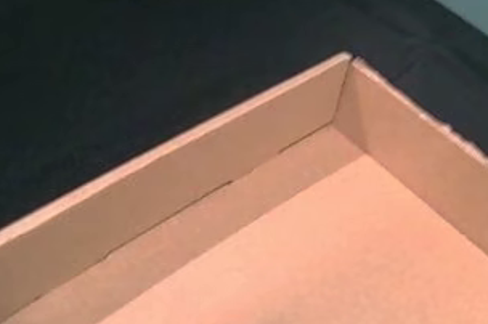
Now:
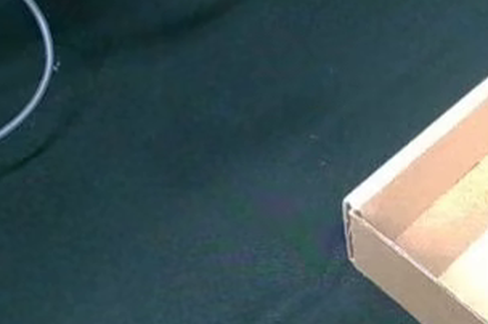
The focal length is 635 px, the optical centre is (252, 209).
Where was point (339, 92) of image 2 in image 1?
out of view
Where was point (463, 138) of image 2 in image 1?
[68, 234]
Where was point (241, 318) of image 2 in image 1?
out of view
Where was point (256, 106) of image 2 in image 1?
out of view
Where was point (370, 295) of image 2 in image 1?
out of view
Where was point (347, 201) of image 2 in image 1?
out of view
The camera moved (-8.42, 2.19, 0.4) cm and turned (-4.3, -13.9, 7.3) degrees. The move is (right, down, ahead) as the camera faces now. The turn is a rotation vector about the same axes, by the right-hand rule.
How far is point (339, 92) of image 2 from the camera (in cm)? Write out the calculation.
Same point in image 1: out of view, so can't triangulate
Depth ≈ 28.4 cm
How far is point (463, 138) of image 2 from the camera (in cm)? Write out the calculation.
Same point in image 1: (68, 234)
Lens distortion: small
With the camera's turn undone = (68, 234) rotated by (4.3, 13.9, -7.3) degrees = (228, 199)
Disparity in x = 228 − 463 = -235 px
Pixels from centre = 228 − 252 = -24 px
Depth = (focal length × move right − pixels from centre × move ahead) / disparity = (635 × (-8.42) − (-24) × 0.4) / (-235) = (-5346.7 − (-9.6)) / (-235) = -5337.1 / (-235) = 22.7 cm
